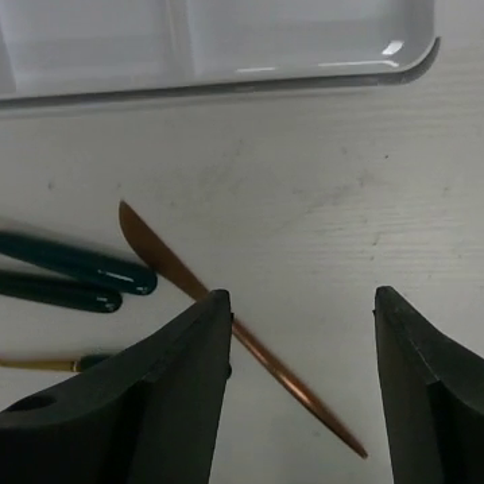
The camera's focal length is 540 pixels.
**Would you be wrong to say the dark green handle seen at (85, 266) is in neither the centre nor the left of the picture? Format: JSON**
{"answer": "yes"}

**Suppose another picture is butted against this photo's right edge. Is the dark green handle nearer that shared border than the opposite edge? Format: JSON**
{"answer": "no"}

